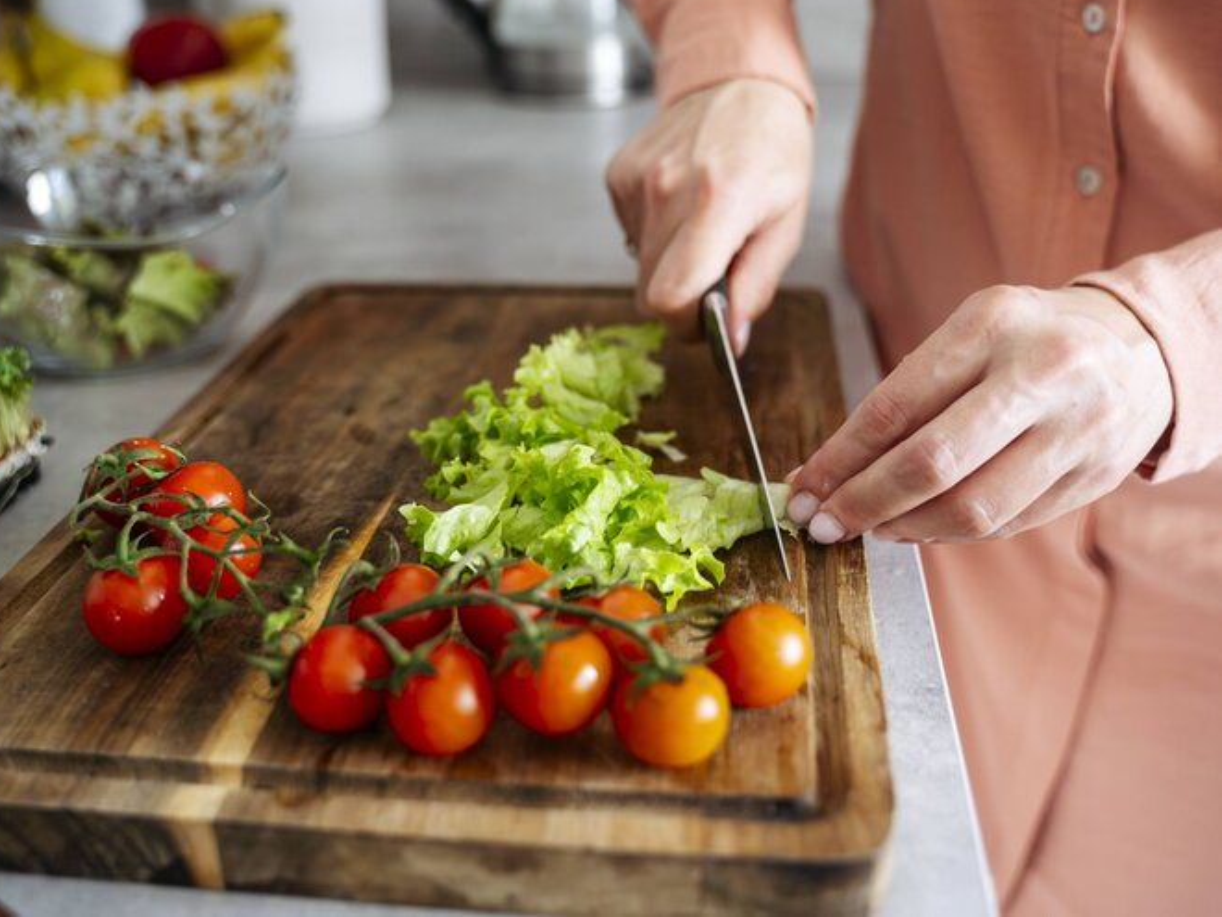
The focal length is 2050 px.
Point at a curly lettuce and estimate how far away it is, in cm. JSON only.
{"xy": [580, 473], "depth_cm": 89.2}
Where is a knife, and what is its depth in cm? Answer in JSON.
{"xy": [730, 375], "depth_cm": 94.9}
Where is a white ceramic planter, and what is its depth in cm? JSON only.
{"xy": [315, 26], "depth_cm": 154.9}
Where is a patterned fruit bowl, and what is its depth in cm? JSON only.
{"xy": [126, 113], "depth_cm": 125.4}
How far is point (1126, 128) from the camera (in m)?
0.959
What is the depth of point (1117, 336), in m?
0.840
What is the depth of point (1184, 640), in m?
0.991
